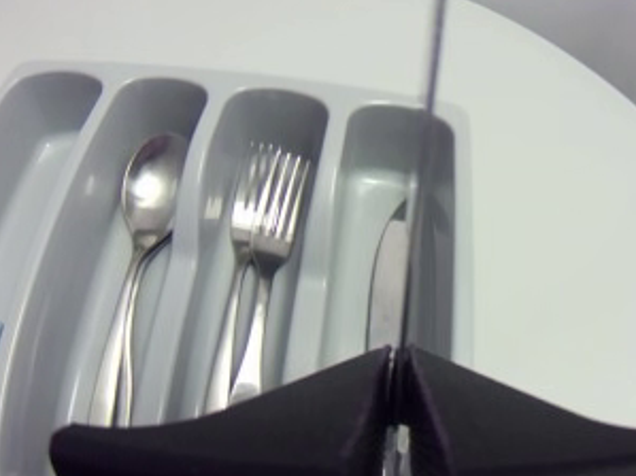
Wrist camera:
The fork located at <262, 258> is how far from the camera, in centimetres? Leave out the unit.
25.0
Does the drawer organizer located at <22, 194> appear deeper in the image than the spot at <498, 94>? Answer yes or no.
No
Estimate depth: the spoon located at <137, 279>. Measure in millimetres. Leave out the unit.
244
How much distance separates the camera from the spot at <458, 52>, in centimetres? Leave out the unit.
35.9
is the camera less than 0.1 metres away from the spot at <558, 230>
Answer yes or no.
No
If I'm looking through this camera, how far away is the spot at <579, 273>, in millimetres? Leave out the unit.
264
